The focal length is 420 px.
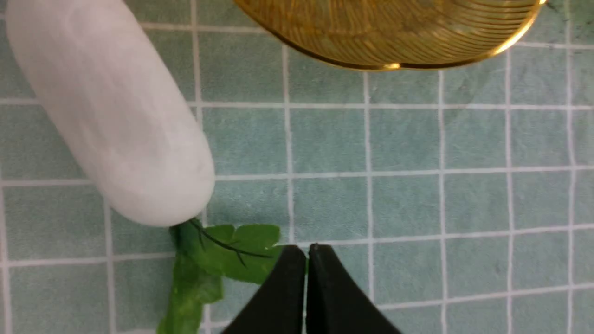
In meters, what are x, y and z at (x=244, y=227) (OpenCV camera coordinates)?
(-0.030, 0.030, 0.228)

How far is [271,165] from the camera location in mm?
231

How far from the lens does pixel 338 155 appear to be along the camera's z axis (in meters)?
0.241

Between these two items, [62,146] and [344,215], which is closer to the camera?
[62,146]

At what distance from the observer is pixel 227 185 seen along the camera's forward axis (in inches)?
8.89

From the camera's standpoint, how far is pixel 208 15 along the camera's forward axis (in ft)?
0.730

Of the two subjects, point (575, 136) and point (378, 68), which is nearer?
point (378, 68)

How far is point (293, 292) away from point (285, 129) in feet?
0.504

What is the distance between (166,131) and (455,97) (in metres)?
0.177

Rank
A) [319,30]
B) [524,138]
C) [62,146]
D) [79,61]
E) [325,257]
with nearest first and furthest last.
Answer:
[325,257] → [79,61] → [62,146] → [319,30] → [524,138]

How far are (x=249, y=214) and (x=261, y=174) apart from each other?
23mm

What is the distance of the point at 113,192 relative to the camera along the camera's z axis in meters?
0.173

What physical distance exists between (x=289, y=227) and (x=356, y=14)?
0.125 m

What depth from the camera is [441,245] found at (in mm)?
259

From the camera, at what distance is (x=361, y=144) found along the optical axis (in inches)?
9.63

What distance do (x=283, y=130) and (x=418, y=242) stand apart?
10.7cm

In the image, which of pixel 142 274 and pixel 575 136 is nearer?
pixel 142 274

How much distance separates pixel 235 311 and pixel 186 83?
125mm

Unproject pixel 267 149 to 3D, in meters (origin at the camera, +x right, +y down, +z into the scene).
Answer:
(-0.018, -0.013, 0.231)

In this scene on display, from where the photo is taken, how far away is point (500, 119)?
0.268m

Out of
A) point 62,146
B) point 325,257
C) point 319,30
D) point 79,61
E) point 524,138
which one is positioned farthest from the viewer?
point 524,138

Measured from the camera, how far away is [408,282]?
9.99 inches

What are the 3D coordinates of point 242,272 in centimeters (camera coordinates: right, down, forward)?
(-2.9, 5.2, 21.9)
